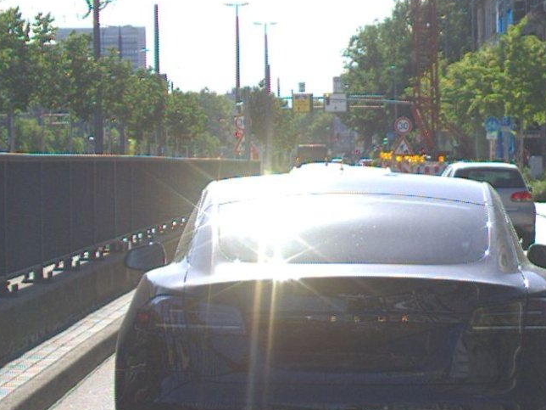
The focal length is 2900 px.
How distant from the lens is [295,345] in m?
10.9

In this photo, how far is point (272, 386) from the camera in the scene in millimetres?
10821

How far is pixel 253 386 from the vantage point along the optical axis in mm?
10863

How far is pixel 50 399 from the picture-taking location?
53.4 feet

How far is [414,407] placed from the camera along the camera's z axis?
35.6ft

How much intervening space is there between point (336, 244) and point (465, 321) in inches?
22.8

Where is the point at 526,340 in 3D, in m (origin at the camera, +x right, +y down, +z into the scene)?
(0.97, 0.51, 11.04)

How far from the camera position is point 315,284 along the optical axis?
1110 cm

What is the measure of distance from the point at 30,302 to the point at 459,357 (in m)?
8.65

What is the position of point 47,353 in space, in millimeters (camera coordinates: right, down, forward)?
(-1501, 979, 19431)

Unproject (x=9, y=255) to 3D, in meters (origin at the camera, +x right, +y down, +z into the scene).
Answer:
(-1.76, 0.34, 19.57)

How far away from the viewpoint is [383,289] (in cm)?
1092

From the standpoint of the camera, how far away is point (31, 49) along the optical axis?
74764 millimetres

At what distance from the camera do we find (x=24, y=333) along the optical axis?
19023 millimetres
